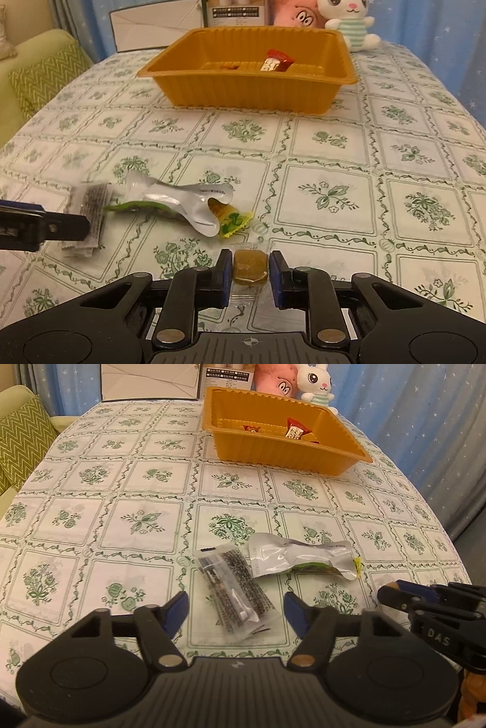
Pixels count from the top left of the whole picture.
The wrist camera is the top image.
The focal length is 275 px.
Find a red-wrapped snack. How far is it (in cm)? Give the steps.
Location: (276, 61)
Opposite edges: (265, 58), (288, 68)
Size in the image = sqrt((288 - 265)^2 + (68 - 58)^2) = 25 px
Actual size: about 3.5 cm
Distance from the camera = focal length * actual size / size in the image = 275 * 3.5 / 25 = 38.5 cm
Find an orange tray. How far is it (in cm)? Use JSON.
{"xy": [248, 94], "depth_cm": 32.3}
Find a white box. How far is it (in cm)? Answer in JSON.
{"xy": [156, 24], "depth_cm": 55.7}
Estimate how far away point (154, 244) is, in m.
0.210
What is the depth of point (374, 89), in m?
0.381
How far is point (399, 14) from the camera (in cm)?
56.4
